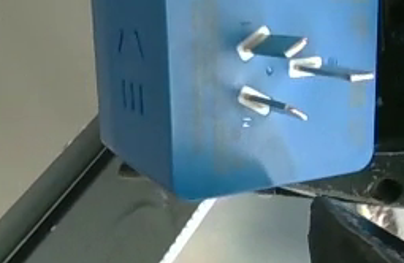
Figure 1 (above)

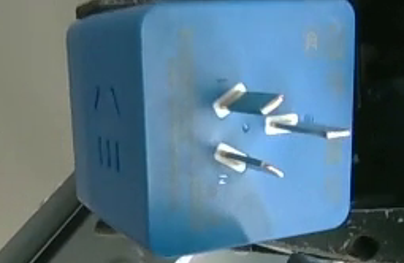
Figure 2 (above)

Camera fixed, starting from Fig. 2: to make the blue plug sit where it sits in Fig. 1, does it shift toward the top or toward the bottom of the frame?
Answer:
Toward the top
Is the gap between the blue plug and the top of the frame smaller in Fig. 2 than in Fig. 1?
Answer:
No
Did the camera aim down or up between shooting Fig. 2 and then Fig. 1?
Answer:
Down
